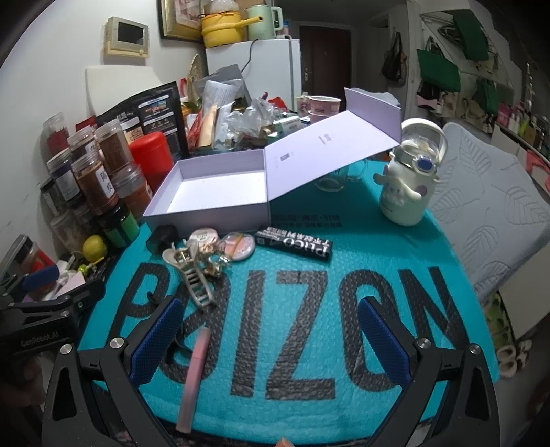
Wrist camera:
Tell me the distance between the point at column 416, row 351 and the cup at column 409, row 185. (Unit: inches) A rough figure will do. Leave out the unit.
12

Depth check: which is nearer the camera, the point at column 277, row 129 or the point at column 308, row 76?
point at column 277, row 129

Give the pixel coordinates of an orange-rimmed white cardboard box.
orange-rimmed white cardboard box not found

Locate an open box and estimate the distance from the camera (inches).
column 213, row 192, 18 in

